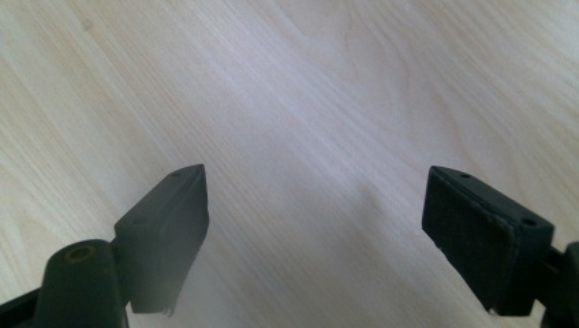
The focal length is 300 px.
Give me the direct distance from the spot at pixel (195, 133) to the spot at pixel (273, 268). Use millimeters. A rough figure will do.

That's roughly 73 mm.

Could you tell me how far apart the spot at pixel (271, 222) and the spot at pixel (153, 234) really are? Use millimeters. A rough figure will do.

My estimate is 76 mm.

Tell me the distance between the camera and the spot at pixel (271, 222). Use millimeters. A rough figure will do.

Roughly 137 mm from the viewpoint.

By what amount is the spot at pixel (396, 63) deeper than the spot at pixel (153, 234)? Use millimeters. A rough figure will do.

That's about 80 mm.

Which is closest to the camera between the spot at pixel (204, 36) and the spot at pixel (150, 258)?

It looks like the spot at pixel (150, 258) is nearer.

